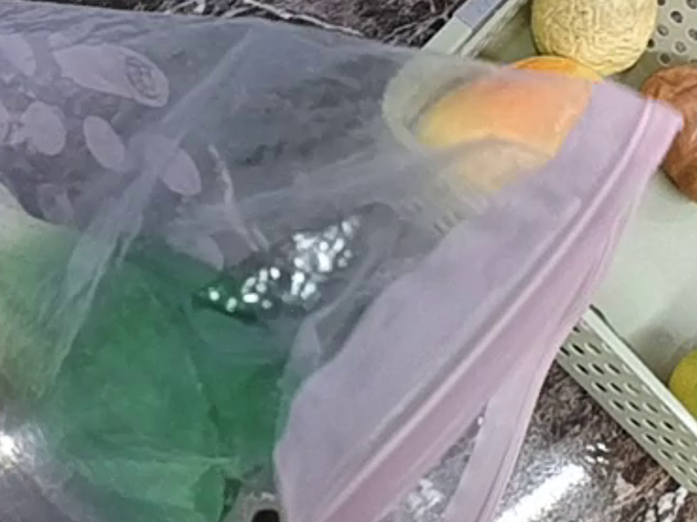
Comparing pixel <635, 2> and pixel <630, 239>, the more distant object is pixel <630, 239>.
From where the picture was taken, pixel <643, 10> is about 12.0 in away.
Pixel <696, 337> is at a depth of 13.8 in.
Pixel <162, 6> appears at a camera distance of 12.9 in.
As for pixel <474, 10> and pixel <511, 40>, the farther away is pixel <511, 40>.
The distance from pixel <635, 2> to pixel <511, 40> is 3.1 in.
